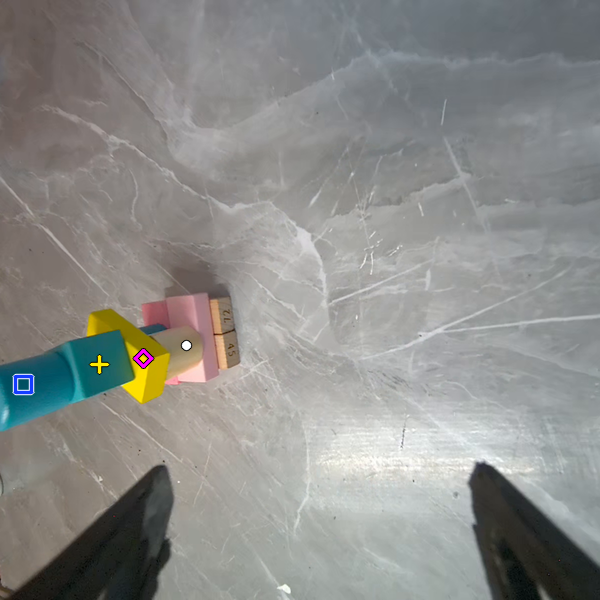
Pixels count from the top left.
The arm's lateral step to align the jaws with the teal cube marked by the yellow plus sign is 12.3 centimetres left.
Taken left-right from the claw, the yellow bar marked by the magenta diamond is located 10.3 centimetres left.
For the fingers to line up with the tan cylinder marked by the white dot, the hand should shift 8.9 centimetres left.
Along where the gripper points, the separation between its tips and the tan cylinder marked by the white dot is 12.7 centimetres.
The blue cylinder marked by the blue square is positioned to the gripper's left.
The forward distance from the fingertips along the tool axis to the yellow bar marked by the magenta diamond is 10.1 centimetres.
